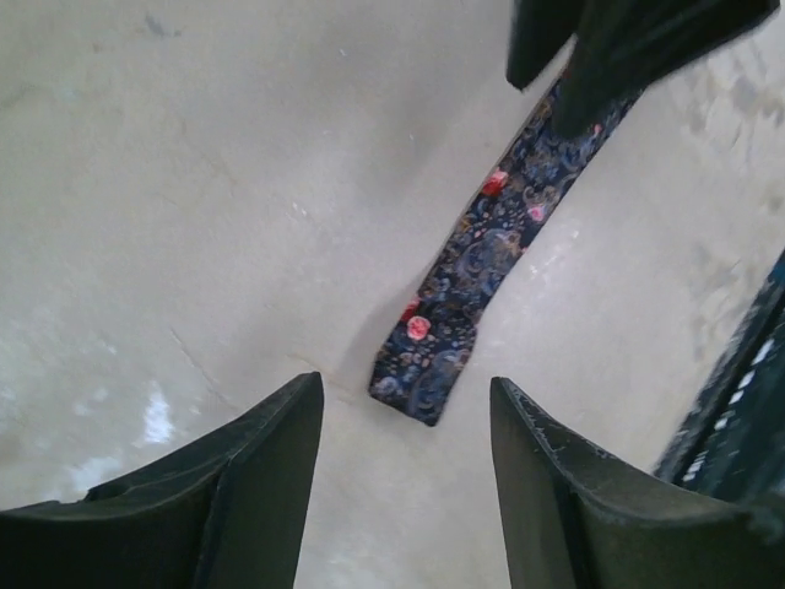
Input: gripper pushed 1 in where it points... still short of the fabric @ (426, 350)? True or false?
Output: True
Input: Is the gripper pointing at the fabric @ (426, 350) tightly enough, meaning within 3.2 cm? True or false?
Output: False
